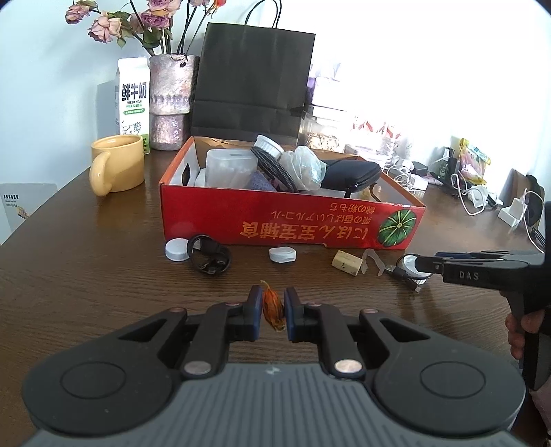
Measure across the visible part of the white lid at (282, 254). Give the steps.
Actual size ≈ 2.8 cm
Edge pixels: (269, 256), (296, 253)
Size in the image = √((296 − 269)² + (256 − 253)²) = 27 px
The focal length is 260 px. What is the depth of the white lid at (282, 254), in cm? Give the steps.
Distance from the camera = focal length × actual size ÷ size in the image = 260 × 2.8 ÷ 27 = 27.0 cm
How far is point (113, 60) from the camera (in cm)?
51.0
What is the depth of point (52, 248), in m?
0.225
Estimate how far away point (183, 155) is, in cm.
33.6
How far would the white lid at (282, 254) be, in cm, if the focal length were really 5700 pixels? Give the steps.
Distance from the camera = focal length × actual size ÷ size in the image = 5700 × 2.8 ÷ 27 = 591.1 cm
